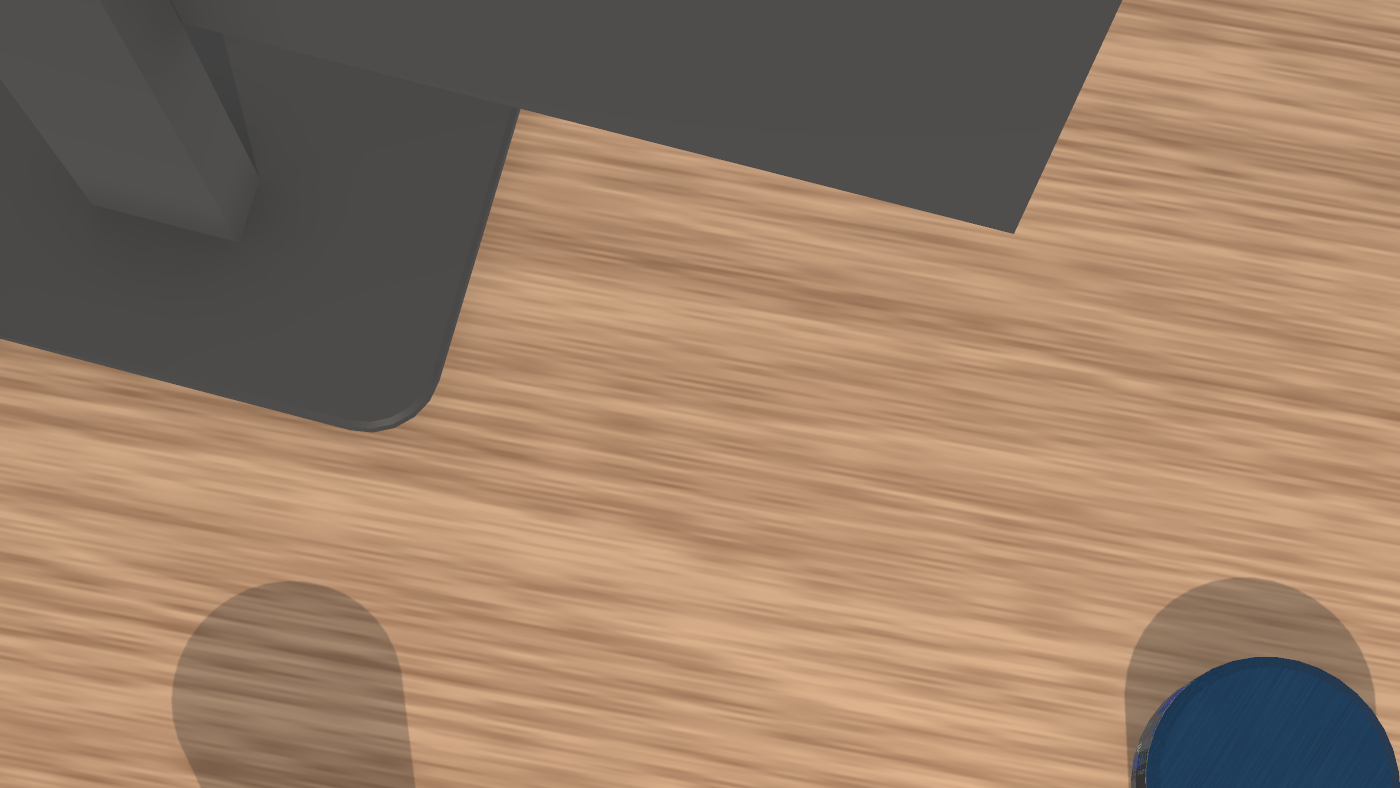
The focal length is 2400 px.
1. what depth is pixel <1259, 762> at
Measure in centimetres. Answer in a sentence.
It's roughly 79.7 cm from the lens.
2. Depth reading at pixel <1271, 345> in centimetres? Answer in a sentence.
It's 86.8 cm away.
3. Find the depth of pixel <444, 351>. Measure in centimetres. Tell me briefly.
Somewhere near 85.5 cm.
4. Distance of pixel <273, 607> from the lens in centimetres? Answer in a sentence.
That's 84.0 cm.
5. Can you estimate how far pixel <392, 309> is from pixel <1259, 762> in centimetres? Tell me briefly.
33.8 cm
6. What is the distance between the camera and pixel <1283, 165> in centimetres? Tell me briefly.
Depth: 88.5 cm.
7. i need the depth for pixel <242, 138>
Measure in centimetres. Answer in a sentence.
Its depth is about 87.1 cm.
8. In this picture, how far from the camera is pixel <392, 309> in centimetres? Answer in a sentence.
I'd estimate 85.6 cm.
